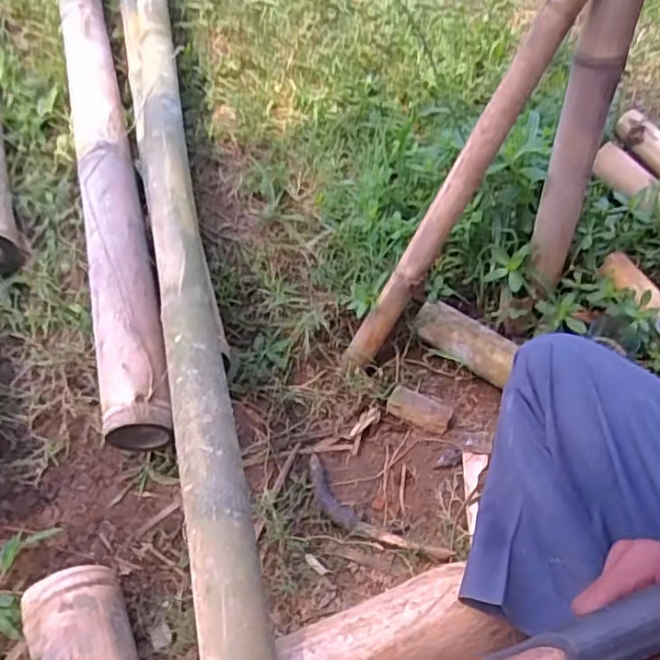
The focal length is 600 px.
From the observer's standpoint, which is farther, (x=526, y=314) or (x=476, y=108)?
(x=476, y=108)

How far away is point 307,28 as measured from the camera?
1.313 metres

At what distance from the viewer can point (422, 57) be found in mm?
1182

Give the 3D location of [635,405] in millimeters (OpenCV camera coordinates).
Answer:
(264, 65, 481)

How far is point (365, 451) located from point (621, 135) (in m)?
0.663

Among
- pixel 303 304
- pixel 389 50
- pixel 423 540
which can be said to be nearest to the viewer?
pixel 423 540

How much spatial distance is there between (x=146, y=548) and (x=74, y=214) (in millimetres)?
579

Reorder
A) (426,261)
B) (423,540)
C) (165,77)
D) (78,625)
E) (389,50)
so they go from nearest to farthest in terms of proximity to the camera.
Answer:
(78,625)
(423,540)
(426,261)
(165,77)
(389,50)

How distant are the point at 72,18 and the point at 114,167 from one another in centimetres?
47.4

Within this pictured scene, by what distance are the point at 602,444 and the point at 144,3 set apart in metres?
1.119

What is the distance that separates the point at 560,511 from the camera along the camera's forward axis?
19.27 inches

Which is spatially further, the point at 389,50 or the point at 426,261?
the point at 389,50

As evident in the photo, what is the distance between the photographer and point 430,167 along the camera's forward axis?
89.3 cm

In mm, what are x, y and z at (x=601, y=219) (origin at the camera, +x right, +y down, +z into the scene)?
(425, -168, 910)

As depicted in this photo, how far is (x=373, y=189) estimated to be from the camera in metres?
0.903

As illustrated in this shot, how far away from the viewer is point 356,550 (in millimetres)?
692

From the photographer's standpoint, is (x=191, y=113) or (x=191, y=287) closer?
(x=191, y=287)

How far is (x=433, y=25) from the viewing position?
4.231ft

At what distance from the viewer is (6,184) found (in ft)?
3.394

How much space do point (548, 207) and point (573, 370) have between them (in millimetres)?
345

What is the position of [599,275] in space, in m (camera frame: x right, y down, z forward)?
(0.400, -0.078, 0.853)

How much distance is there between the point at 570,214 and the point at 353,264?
31.4 cm

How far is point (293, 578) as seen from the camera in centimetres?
67.0
